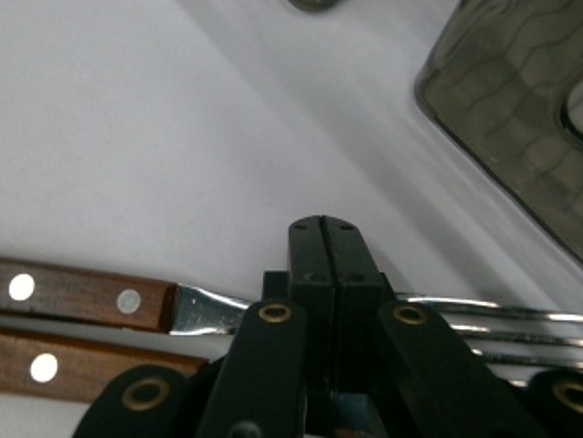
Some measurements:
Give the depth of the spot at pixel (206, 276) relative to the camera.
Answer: 11 cm
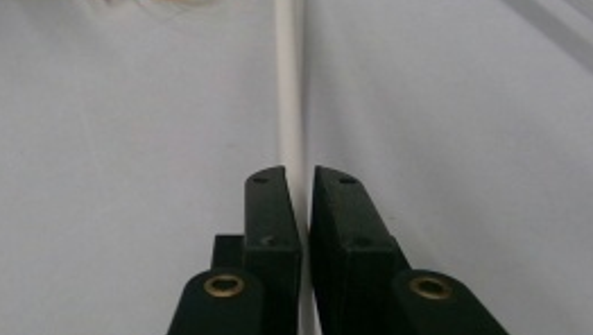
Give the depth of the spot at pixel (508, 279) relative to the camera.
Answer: 14 cm
